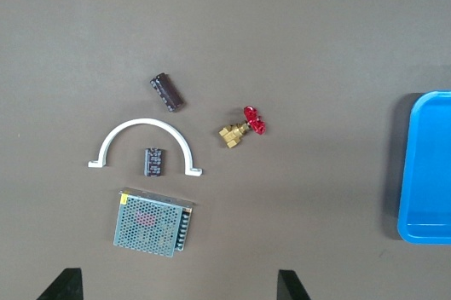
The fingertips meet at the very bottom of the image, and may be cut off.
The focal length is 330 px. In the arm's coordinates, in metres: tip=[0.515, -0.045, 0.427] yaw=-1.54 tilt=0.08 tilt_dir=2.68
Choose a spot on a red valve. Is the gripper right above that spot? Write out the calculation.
Red valve: at (255, 121)
Spot straight below the gripper: (203, 159)
Offset right in the image ≈ 0.085 m
Offset up in the image ≈ 0.067 m
Image right, in the arm's axes = (cos(yaw), sin(yaw)) = (cos(-1.54), sin(-1.54)) = (0.031, -1.000)
Image up, in the arm's axes = (-sin(yaw), cos(yaw)) = (1.000, 0.031)
Move = offset right × image right + offset up × image up = 0.085 × (0.031, -1.000) + 0.067 × (1.000, 0.031) = (0.070, -0.083) m
Goal = tip + move = (0.515, -0.045) + (0.070, -0.083) = (0.585, -0.128) m
Distance to move = √(0.070² + (-0.083)²) = 0.109 m
Lined up (within 0.02 m)? 0.109 ≥ 0.02, so no
